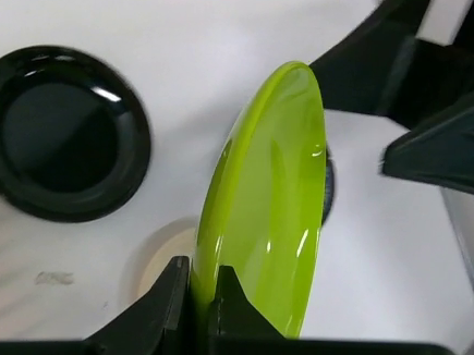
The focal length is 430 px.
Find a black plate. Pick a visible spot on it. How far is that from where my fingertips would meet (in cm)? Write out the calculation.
Where the fingertips would meet: at (203, 270), depth ≈ 14.9 cm
Black plate: at (58, 125), depth ≈ 36.3 cm
Forward = object depth − fingertip depth = 36.3 − 14.9 = 21.4 cm
Right of the fingertips ≈ -13.3 cm
Down from the fingertips ≈ -9.9 cm
Total distance = √(forward² + right² + down²) = √(21.4² + (-13.3)² + (-9.9)²) = 27.1 cm
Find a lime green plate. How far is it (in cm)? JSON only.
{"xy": [258, 229], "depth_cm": 19.2}
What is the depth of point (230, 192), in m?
0.113
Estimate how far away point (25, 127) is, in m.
0.349
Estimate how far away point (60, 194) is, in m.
0.357
